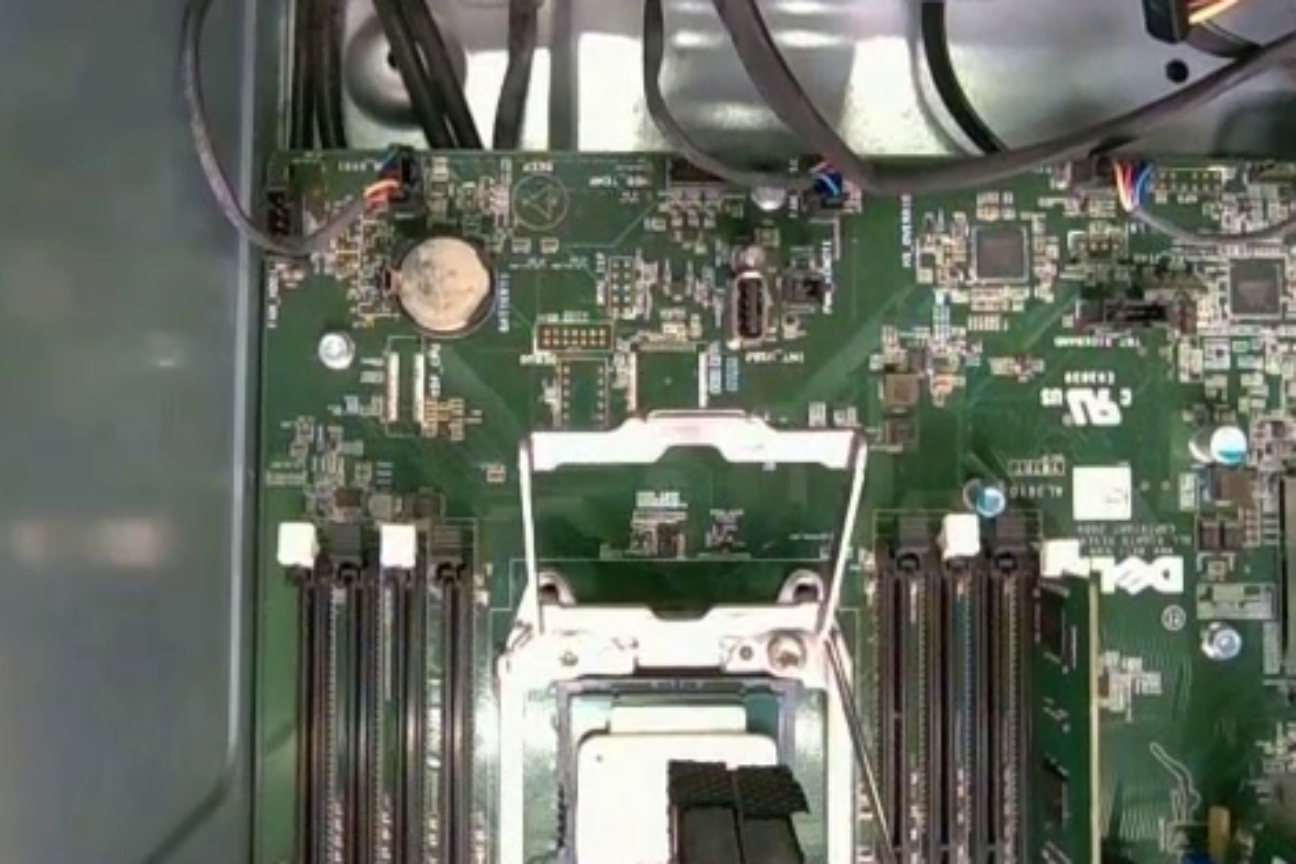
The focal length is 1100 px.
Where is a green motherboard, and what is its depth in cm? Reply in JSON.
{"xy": [1088, 703], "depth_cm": 20.7}
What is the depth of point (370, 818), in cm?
23.0
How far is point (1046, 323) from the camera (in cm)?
24.2
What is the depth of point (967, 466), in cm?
24.0
